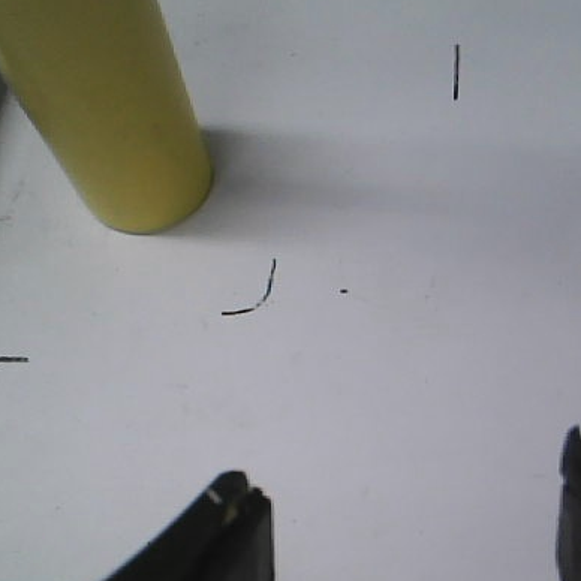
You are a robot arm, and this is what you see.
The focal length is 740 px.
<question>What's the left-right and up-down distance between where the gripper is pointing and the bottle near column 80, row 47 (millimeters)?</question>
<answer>111 millimetres left and 68 millimetres up</answer>
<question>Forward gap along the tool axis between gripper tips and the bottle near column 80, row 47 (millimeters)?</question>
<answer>168 millimetres</answer>
